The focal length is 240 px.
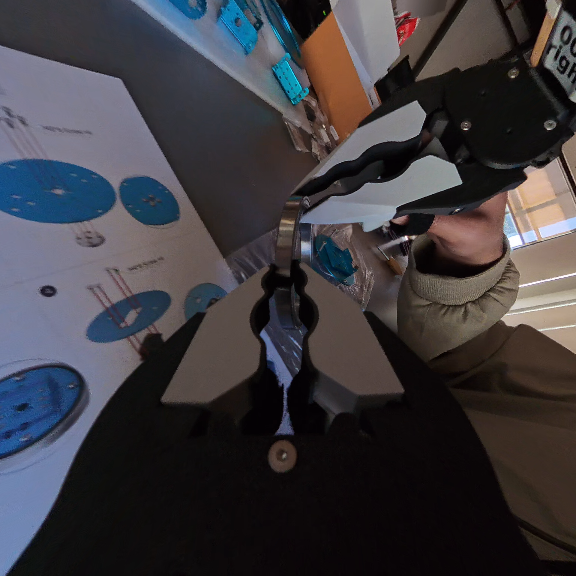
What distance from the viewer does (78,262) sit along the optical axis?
0.380 feet

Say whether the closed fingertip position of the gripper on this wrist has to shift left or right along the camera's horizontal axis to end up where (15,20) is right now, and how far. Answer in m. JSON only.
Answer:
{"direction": "left", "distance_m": 0.142}

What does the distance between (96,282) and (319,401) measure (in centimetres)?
12.0

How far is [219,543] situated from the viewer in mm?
39

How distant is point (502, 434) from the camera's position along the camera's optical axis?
0.878ft

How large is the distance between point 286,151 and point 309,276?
0.275 meters

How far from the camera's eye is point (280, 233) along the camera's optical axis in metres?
0.137

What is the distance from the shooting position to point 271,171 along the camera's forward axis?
281 mm

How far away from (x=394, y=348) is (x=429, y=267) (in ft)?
0.785

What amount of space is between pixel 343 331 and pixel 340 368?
1.7 centimetres

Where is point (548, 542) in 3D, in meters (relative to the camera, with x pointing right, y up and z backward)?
(0.205, -0.201, -0.191)

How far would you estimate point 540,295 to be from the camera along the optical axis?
4432 mm

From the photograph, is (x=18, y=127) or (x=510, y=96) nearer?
(x=18, y=127)

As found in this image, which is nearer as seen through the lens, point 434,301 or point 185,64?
point 185,64

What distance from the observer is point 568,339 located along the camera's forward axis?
294.1cm

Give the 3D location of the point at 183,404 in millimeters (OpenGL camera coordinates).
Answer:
(-27, -30, -63)

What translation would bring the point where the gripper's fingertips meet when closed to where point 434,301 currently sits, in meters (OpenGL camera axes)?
(0.177, -0.031, -0.140)

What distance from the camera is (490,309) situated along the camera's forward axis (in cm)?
26.1

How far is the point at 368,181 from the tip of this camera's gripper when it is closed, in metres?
0.074

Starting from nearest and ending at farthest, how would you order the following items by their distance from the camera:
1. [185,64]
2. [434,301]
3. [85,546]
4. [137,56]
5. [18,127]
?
1. [85,546]
2. [18,127]
3. [137,56]
4. [185,64]
5. [434,301]

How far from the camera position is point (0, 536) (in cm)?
7.8

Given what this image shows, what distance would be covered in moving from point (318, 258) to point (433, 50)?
24.208ft

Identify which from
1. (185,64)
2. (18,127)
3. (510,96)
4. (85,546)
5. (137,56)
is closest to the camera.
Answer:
(85,546)

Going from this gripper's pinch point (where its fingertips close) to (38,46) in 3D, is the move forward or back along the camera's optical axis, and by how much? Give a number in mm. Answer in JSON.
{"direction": "back", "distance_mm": 22}

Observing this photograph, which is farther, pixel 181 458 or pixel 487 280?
pixel 487 280

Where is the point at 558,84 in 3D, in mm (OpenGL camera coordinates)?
(151, 113, -134)

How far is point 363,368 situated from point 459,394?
0.362 meters
